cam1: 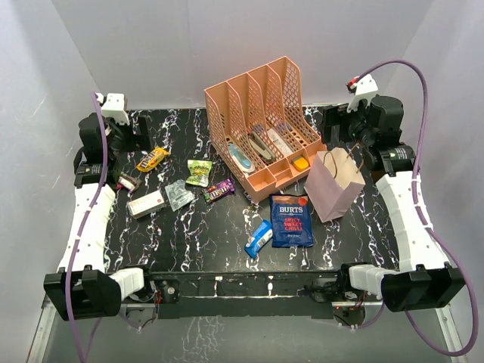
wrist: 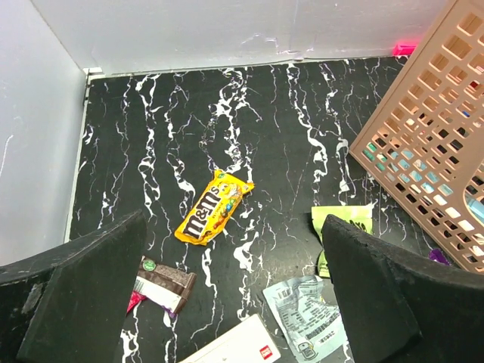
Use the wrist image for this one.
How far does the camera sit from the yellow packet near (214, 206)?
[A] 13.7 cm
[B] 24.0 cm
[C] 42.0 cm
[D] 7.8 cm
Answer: [C]
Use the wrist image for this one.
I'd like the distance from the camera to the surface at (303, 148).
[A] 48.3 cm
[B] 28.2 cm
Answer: [A]
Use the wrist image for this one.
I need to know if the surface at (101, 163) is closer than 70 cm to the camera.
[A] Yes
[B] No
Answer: [A]
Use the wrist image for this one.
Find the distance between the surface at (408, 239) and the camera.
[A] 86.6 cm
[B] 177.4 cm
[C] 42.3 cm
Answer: [C]
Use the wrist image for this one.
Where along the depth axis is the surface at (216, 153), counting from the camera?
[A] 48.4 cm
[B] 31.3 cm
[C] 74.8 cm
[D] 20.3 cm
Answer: [A]
